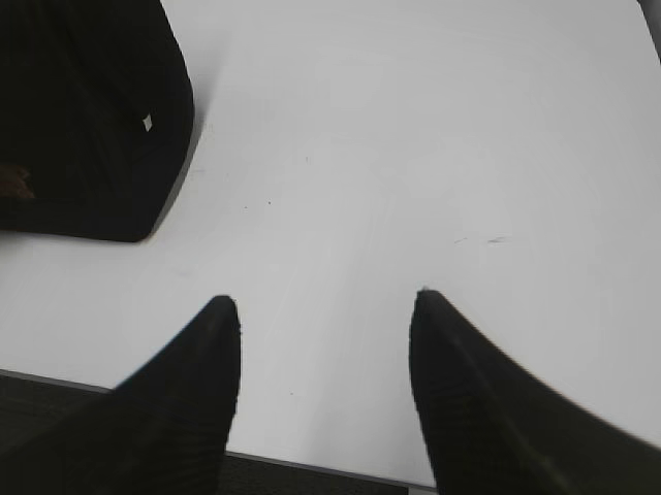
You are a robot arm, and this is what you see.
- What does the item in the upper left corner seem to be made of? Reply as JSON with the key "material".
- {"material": "unclear, possibly fabric"}
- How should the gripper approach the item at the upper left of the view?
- Move in slowly and grip it gently, since it is only partly in view.
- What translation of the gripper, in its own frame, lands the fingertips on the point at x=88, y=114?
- left 13.6 cm, up 1.1 cm, forward 20.3 cm
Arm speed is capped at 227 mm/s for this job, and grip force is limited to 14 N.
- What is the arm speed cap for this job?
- 227 mm/s
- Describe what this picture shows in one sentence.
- A mostly bare white surface with a few small marks is seen from above, with a black object at the upper left and two dark gripper fingers reaching in from the bottom.
